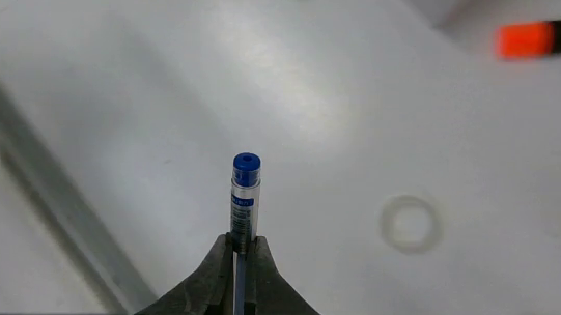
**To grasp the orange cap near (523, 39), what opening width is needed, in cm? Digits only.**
3

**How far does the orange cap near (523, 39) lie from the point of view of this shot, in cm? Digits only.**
34

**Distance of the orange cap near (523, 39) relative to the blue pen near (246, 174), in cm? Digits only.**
33

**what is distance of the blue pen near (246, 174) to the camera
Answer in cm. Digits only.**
12

